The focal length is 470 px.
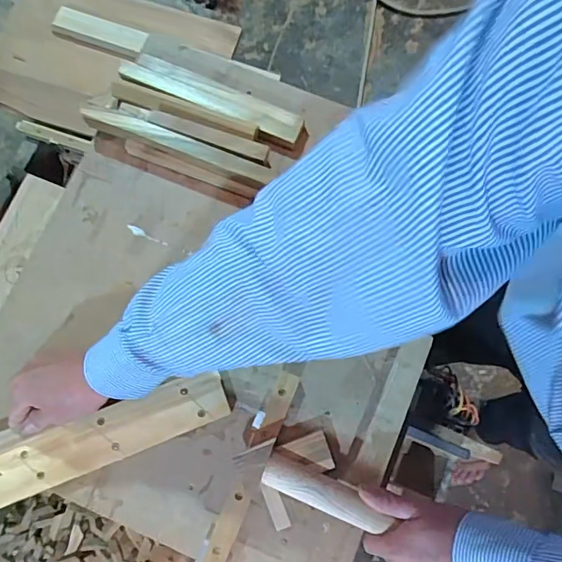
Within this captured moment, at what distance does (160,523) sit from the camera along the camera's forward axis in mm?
544

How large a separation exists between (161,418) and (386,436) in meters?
0.279

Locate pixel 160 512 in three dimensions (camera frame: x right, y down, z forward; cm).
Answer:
(-14.5, 27.9, 54.8)

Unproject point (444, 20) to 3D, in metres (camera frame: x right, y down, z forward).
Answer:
(0.585, -0.927, 1.780)

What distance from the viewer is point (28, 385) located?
49.4cm

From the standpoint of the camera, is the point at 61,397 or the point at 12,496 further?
the point at 12,496

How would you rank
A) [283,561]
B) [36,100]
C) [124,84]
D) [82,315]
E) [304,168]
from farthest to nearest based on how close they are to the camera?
[36,100] > [124,84] > [82,315] > [283,561] > [304,168]

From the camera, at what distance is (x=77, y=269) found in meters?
0.624

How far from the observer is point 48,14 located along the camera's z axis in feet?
3.670

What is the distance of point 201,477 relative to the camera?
558 mm

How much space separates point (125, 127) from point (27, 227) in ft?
0.657

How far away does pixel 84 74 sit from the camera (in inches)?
43.78

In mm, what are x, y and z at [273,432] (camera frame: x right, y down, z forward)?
(-9, 180, 549)

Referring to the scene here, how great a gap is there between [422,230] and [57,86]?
1055 millimetres

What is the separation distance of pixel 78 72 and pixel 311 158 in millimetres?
1014

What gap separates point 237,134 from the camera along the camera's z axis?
641 millimetres

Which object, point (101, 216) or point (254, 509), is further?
point (101, 216)

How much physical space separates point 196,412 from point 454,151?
1.350ft

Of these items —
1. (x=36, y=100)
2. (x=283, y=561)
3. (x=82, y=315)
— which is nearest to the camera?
(x=283, y=561)

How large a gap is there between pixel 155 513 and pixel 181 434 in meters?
0.099

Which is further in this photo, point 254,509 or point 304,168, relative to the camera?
point 254,509

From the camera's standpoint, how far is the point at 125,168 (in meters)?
0.658

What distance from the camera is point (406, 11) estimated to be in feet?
5.762
